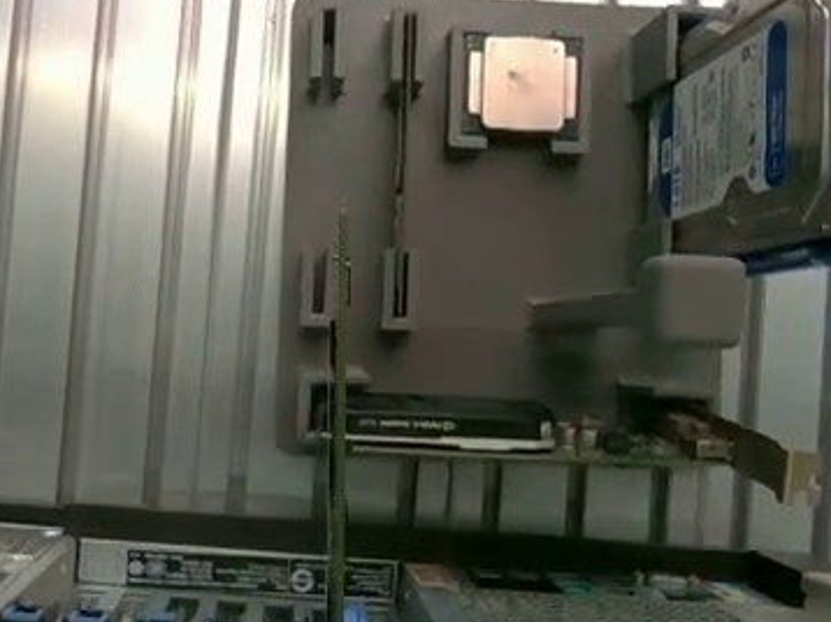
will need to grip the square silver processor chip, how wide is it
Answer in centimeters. 4.9
